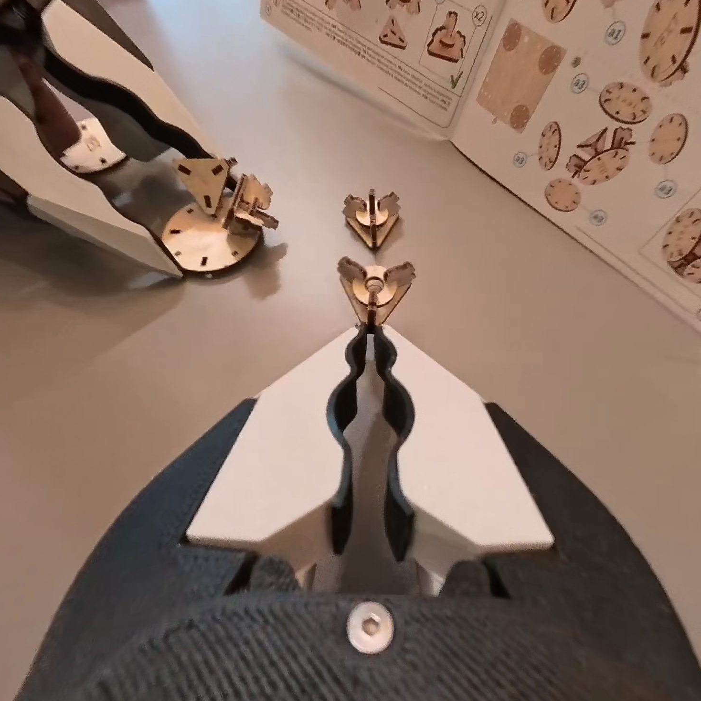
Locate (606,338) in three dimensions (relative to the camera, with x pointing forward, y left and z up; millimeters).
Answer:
(174, -122, 5)

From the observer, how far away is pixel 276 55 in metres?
0.300

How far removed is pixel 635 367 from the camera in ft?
0.546

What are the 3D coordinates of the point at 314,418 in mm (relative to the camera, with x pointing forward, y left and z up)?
(90, 8, -16)

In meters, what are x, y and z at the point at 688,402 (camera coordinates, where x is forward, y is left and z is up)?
(0.157, -0.148, -0.023)

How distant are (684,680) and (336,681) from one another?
44mm

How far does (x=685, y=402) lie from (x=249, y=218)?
214 mm

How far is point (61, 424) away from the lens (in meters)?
0.179

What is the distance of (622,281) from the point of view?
0.616 feet

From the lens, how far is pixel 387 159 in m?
0.241

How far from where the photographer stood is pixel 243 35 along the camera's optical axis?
316mm

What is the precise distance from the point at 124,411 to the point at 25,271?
11.1cm

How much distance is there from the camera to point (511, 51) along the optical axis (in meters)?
0.195

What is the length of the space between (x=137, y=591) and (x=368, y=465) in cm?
10.8

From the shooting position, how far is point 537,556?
0.059 metres

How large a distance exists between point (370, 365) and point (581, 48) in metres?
0.172

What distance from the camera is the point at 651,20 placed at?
15.0cm
